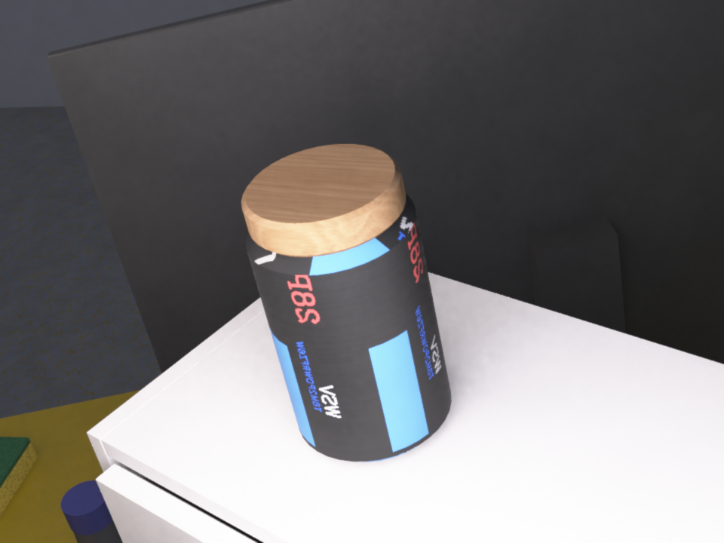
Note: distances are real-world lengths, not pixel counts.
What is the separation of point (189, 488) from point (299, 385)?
72 millimetres

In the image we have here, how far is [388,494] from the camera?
479 millimetres

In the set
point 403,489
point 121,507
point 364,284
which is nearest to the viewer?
point 364,284

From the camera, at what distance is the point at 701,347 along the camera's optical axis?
863 millimetres

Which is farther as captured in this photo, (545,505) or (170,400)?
(170,400)

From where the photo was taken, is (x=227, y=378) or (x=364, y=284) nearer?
(x=364, y=284)

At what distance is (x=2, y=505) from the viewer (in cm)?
108.2

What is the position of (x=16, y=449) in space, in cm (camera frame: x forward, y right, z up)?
(111.4, -32.6, -16.8)

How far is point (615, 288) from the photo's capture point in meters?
0.790

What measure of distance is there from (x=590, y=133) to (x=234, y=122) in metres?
0.228

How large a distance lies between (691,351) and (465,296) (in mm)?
343

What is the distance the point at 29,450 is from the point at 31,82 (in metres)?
3.175

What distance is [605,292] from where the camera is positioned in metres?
0.791

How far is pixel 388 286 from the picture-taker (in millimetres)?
448

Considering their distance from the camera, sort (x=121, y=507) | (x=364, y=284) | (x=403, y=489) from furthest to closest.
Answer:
(x=121, y=507) > (x=403, y=489) > (x=364, y=284)

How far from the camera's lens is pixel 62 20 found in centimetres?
387.8

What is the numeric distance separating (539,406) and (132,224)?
1.105ft

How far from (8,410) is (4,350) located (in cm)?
25.5

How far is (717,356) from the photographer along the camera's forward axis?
0.870 metres

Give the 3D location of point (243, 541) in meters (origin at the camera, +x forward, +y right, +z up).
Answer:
(0.489, -0.049, -0.112)

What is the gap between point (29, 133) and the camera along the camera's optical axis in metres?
3.957

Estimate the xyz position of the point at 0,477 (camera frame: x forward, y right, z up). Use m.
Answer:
(1.083, -0.333, -0.190)

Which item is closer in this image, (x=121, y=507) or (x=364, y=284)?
(x=364, y=284)
